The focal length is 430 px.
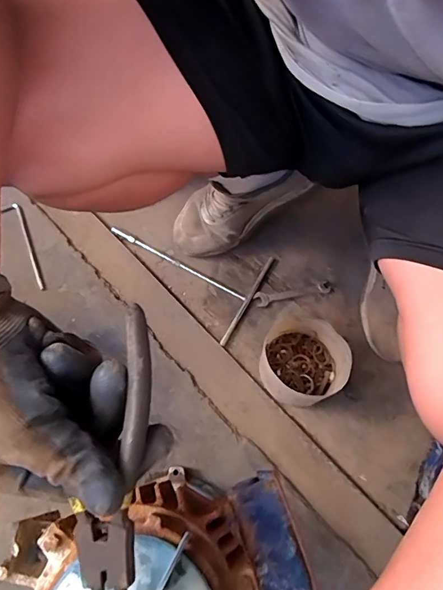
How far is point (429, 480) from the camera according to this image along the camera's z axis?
638 mm

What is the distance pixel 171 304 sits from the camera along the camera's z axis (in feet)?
2.44

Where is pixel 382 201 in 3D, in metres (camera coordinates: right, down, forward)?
(0.155, -0.092, 0.419)

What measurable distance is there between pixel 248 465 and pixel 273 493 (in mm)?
271

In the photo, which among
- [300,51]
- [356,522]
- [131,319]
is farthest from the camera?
[356,522]

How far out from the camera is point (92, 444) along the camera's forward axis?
8.35 inches

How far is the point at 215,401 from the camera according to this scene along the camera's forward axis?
0.68m

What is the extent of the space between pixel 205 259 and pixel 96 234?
0.21 meters

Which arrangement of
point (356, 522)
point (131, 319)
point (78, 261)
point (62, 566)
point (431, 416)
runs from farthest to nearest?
point (78, 261) > point (356, 522) > point (431, 416) > point (62, 566) > point (131, 319)

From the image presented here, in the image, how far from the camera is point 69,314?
71.7cm

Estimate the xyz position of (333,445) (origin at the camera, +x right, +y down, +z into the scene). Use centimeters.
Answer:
(16.9, 22.7, 66.7)

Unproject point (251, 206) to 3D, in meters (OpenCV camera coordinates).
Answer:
(0.048, -0.147, 0.703)

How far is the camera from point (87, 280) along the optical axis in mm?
744

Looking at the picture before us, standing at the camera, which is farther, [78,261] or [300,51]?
[78,261]

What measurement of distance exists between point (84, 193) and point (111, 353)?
0.34 meters

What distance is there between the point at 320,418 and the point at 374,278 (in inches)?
9.65

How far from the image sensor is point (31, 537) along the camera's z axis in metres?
0.36

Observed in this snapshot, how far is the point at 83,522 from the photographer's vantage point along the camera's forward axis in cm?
22.4

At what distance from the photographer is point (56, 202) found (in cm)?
40.6

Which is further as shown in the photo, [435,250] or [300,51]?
[300,51]

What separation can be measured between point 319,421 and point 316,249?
0.31m

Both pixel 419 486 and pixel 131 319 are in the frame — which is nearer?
pixel 131 319

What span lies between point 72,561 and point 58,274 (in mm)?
544
